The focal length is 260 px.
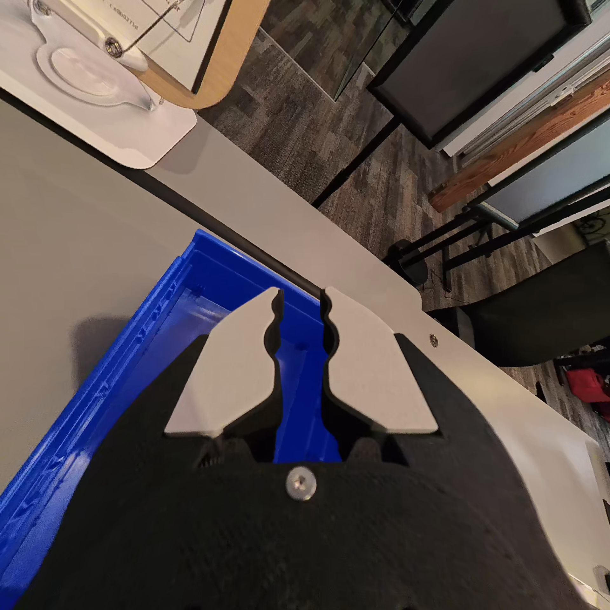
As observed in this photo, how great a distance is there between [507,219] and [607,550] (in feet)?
3.551

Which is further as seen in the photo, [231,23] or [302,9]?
[302,9]

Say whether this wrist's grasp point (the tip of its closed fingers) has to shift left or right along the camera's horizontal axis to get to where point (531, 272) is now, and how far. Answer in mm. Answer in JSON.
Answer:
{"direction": "right", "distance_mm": 3631}

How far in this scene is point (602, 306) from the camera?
0.893m

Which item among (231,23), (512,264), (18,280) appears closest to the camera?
(231,23)

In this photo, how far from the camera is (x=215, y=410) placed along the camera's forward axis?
6.9cm

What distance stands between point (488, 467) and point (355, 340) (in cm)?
4.8

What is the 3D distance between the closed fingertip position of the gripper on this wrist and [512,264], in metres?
4.637

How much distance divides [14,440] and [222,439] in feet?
0.843

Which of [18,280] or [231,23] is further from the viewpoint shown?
[18,280]

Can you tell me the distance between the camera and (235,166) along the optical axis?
0.414 metres

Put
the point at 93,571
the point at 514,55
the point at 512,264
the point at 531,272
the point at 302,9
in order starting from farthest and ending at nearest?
the point at 531,272 → the point at 512,264 → the point at 302,9 → the point at 514,55 → the point at 93,571

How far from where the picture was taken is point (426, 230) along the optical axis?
2.415 m

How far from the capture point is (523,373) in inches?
101.99

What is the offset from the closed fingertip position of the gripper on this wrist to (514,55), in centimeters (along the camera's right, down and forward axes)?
(42.0, -49.4, 36.6)

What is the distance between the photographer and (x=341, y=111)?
2.266 m

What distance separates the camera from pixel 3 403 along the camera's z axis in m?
0.202

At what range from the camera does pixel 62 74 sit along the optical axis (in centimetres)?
29.5

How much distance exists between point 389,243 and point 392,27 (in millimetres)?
4534

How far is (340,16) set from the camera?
3066 millimetres

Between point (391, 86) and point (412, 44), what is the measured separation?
2.97 inches

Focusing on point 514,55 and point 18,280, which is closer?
point 18,280

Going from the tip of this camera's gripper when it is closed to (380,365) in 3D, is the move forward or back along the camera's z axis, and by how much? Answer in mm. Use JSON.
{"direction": "back", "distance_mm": 63}

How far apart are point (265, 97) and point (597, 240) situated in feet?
20.667

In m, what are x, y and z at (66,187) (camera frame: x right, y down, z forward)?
(-0.254, -0.125, 0.272)

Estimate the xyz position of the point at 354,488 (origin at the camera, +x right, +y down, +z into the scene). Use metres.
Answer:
(0.009, 0.036, 0.049)

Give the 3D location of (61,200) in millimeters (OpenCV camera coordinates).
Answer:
(-253, -108, 266)
